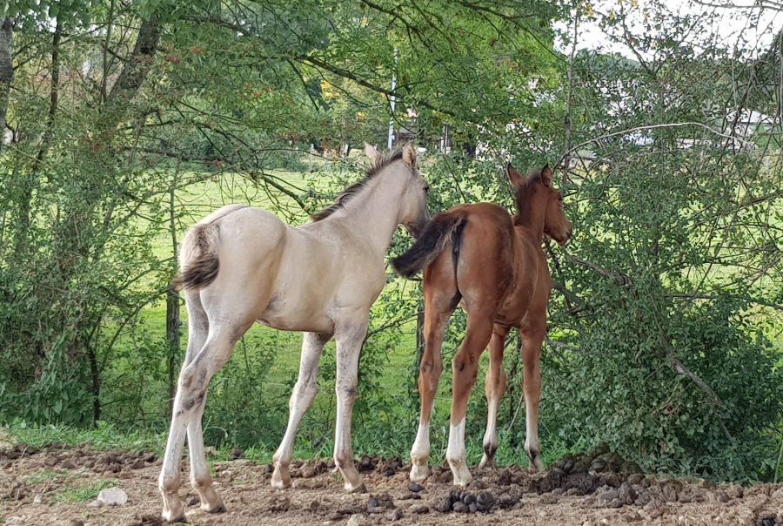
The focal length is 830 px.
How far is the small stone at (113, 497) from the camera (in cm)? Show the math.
Opposite edges: (97, 497), (127, 497)
Physical size ≈ 18.3 cm
Apparent size = 127 − 97 = 30 px
Depth = focal length × physical size ÷ apparent size = 830 × 18.3 ÷ 30 = 506.3 cm
